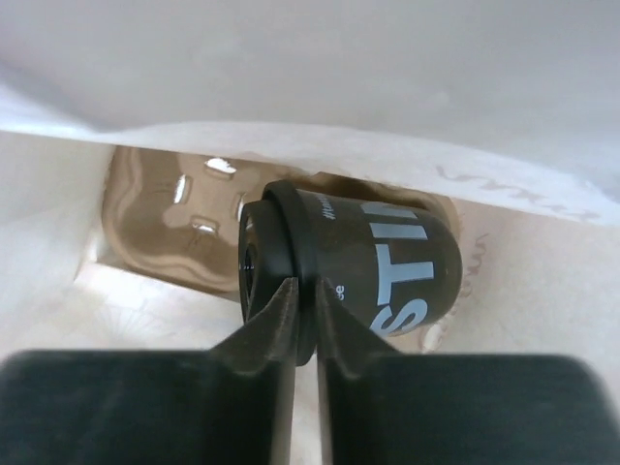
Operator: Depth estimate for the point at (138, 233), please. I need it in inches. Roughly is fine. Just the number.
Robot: 11
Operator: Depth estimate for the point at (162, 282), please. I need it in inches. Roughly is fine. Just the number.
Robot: 11
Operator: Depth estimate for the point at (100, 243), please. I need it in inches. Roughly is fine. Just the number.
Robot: 10
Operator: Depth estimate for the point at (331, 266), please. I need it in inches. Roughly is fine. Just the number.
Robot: 6
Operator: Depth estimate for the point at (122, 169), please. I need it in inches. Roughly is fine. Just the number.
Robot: 11
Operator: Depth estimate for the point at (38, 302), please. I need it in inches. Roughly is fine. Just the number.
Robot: 10
